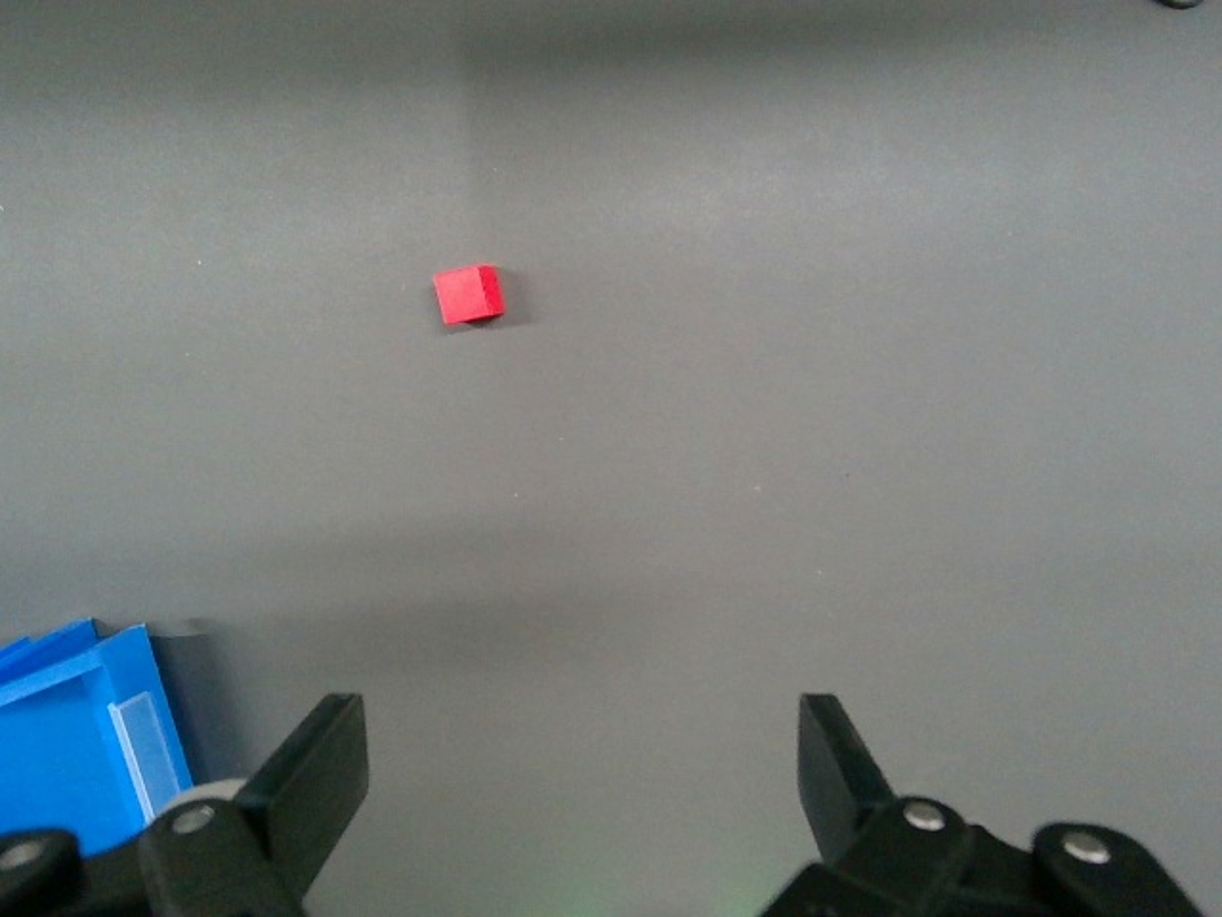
If this photo were printed across a two-page spread, which page would the blue bin at (75, 736) be on, left or right?
left
Would a small pan to the left move the blue bin at (75, 736) closer to the edge of the picture?
no
